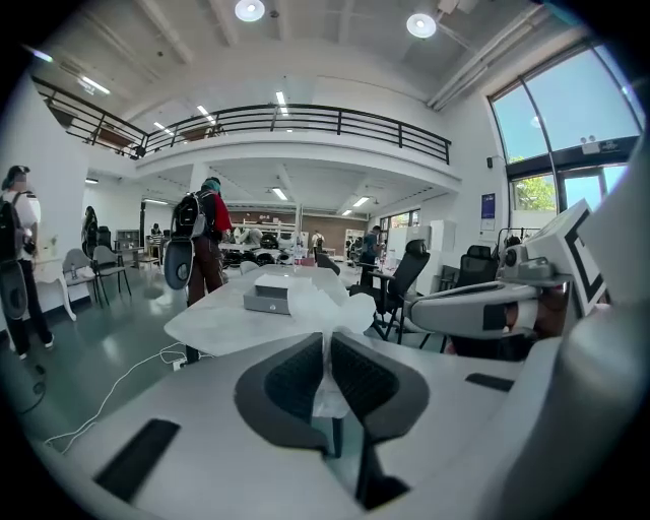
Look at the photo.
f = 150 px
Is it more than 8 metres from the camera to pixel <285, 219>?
No.

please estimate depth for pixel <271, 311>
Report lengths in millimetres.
534 millimetres.

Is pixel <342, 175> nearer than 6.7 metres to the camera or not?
Yes.

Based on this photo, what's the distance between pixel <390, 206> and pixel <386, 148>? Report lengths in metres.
3.161 metres.

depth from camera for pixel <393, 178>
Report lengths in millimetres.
2740 millimetres.

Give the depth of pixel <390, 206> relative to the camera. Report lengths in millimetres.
5188 millimetres.

